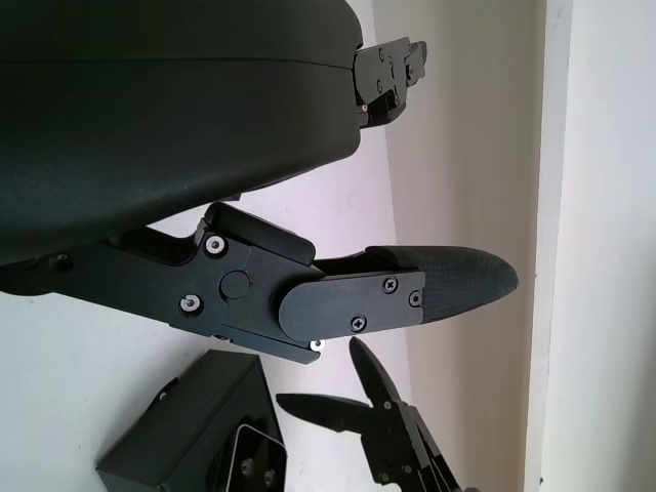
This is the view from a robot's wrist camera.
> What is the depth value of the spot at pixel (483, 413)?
48.8 cm
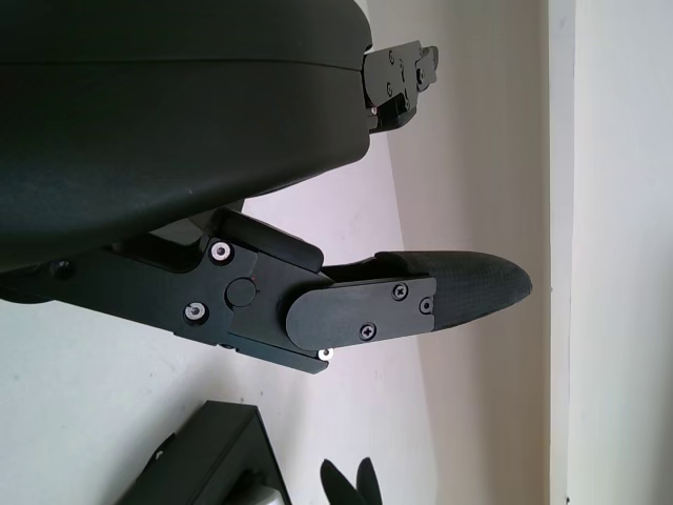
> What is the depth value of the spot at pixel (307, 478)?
25.7 cm
